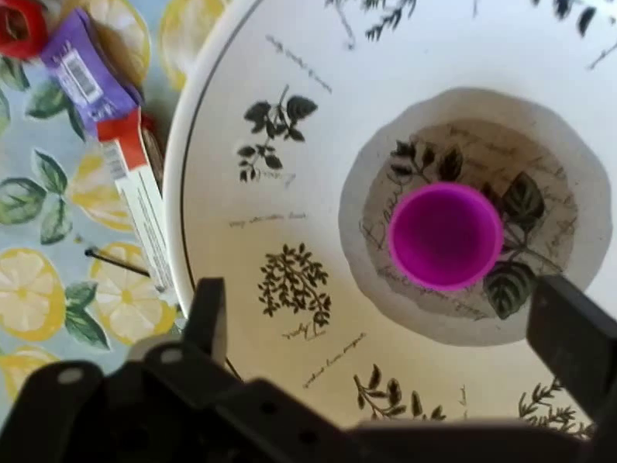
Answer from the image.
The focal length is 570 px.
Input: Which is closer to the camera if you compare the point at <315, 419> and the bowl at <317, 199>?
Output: the point at <315, 419>
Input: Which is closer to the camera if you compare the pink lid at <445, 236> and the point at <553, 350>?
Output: the point at <553, 350>
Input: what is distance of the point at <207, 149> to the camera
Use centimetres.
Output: 31.9 cm
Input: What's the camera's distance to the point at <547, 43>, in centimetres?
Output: 30.2 cm
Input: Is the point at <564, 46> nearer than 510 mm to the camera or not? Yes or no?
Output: yes
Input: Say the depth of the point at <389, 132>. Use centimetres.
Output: 33.7 cm
